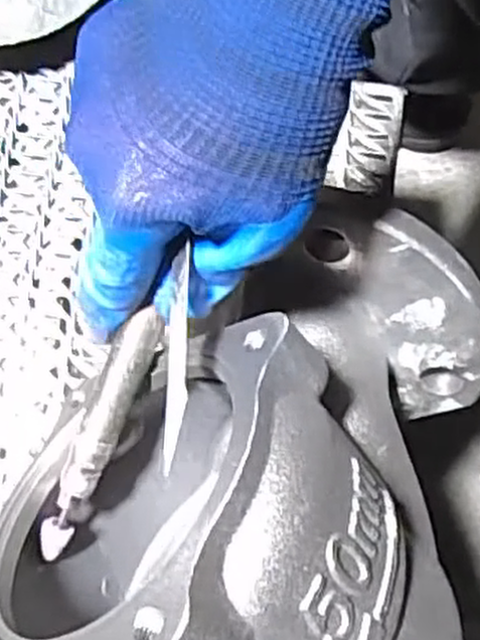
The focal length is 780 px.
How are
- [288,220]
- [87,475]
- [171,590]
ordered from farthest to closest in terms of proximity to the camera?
[87,475] > [288,220] > [171,590]

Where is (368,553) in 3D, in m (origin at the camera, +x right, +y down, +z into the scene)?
(0.038, 0.070, 0.241)

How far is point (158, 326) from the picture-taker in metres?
0.28

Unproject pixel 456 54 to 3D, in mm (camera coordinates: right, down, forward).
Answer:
(141, -173, 507)

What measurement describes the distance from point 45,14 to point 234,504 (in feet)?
1.07

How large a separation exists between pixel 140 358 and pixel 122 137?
9.1 centimetres

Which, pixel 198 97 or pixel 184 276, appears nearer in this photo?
pixel 198 97

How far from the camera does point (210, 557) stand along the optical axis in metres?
0.21

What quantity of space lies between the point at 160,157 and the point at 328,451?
103 mm

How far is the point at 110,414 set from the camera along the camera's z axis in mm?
291

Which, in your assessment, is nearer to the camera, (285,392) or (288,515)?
(288,515)

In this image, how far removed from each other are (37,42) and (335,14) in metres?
0.28

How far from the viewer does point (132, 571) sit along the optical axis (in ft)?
1.08

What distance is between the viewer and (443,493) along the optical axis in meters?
0.64

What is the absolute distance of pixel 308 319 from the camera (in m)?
0.33

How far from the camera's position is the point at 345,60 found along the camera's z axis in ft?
0.70

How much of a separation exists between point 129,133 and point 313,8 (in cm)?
6.3

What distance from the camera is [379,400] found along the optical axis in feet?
1.05

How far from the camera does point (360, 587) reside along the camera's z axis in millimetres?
234

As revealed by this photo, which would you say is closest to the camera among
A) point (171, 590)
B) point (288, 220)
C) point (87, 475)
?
point (171, 590)

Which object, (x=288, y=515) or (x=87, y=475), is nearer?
(x=288, y=515)

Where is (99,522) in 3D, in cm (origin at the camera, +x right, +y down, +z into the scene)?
(-5.8, 8.3, 32.8)

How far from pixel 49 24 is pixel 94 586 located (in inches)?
11.72
